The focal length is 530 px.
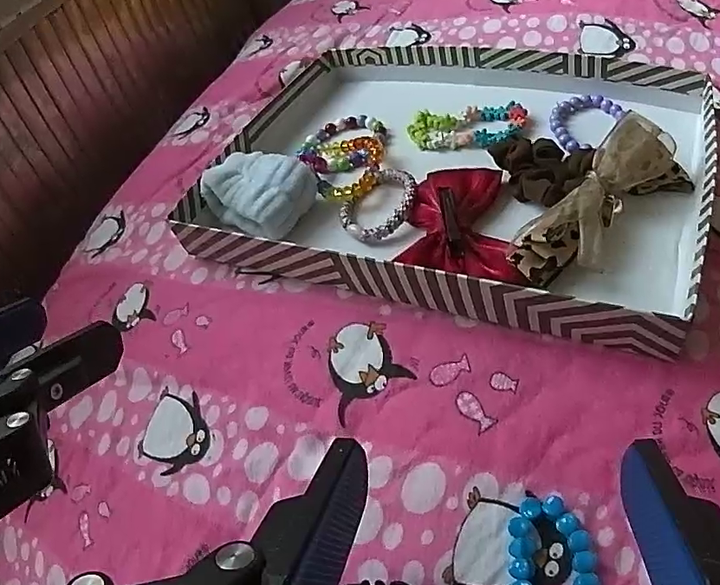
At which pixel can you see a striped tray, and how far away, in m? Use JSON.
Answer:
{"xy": [482, 299], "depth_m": 0.248}

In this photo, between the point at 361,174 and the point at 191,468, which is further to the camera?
the point at 361,174

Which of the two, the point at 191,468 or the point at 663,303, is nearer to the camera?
the point at 663,303

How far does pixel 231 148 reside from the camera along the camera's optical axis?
1.286 feet

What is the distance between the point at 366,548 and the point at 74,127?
0.56 meters

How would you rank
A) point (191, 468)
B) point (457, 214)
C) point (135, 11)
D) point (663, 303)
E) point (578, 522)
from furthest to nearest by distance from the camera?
point (135, 11) → point (457, 214) → point (191, 468) → point (663, 303) → point (578, 522)

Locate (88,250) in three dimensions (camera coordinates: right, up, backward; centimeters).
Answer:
(-24.4, 3.8, -43.1)

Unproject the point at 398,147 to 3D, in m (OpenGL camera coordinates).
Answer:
(0.025, 0.106, -0.381)

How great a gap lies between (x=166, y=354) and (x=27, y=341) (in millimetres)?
132

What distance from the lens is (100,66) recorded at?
0.55 metres

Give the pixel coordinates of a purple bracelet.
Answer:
(581, 117)

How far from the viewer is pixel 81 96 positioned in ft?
1.78

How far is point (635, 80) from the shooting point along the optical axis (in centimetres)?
33.1

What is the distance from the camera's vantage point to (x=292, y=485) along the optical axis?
245 millimetres

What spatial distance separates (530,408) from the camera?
23.1 centimetres

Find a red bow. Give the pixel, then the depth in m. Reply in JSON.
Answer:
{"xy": [456, 221], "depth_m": 0.292}

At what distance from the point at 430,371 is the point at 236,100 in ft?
1.21

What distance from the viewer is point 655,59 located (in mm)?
372

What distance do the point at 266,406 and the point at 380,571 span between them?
0.11m

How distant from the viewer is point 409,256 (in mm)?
291
